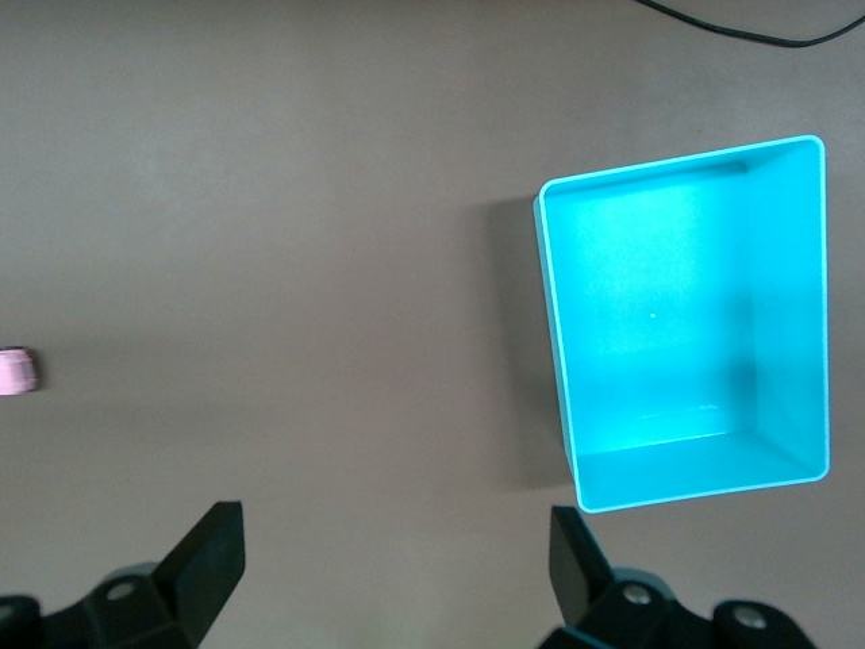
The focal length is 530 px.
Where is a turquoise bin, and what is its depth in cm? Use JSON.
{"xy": [683, 264], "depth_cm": 55.2}
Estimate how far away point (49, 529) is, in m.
0.628
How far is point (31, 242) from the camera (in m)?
0.560
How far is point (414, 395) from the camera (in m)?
0.588
